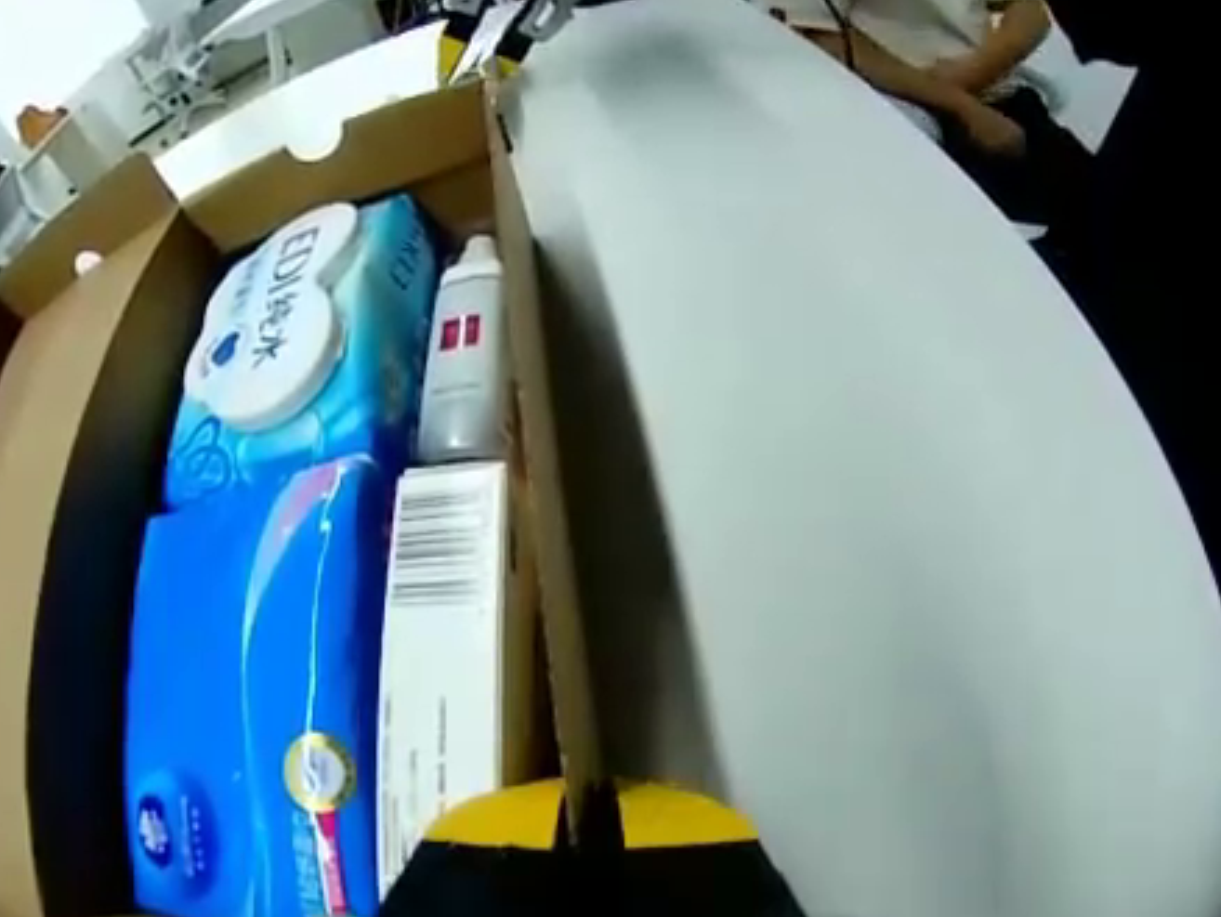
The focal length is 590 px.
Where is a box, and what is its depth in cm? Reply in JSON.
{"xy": [458, 740], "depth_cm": 11.4}
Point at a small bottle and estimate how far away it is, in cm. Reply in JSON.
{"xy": [464, 366], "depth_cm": 19.9}
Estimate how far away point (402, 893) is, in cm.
7.2
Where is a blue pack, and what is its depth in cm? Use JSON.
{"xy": [252, 678], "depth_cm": 13.5}
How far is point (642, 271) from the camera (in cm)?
24.4
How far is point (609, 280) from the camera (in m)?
0.245
